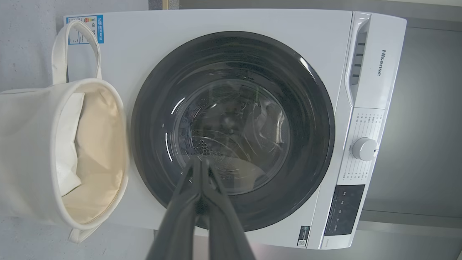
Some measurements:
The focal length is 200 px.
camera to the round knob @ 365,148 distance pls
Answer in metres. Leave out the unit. 0.461
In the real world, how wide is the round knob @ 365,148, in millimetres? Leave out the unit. 53
